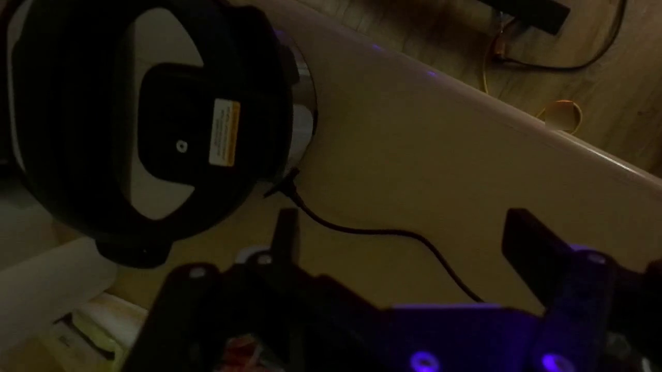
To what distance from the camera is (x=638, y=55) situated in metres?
1.14

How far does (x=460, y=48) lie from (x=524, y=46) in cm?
19.5

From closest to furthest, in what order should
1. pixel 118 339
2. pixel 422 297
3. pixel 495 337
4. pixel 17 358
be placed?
pixel 495 337 → pixel 422 297 → pixel 118 339 → pixel 17 358

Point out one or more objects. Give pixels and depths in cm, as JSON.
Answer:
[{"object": "smooth table", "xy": [413, 135], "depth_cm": 53.3}]

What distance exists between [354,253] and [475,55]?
0.94 m

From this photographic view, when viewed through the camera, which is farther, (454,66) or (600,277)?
(454,66)

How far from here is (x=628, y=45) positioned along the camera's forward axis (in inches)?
45.01

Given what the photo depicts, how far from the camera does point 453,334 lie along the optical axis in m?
0.09

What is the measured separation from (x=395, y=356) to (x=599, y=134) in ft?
4.64

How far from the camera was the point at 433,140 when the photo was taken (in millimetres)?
529

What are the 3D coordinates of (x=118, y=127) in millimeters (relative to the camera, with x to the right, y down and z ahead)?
(-180, -50, 318)

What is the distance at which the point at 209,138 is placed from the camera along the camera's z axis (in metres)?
0.29

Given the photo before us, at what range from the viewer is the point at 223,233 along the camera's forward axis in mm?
624

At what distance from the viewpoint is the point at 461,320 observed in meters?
0.09

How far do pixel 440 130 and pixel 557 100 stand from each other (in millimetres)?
908

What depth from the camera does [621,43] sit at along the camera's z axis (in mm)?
1145

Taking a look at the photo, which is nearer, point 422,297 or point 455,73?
point 422,297

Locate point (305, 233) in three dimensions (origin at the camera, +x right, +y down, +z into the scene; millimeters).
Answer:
(-43, 74, 595)
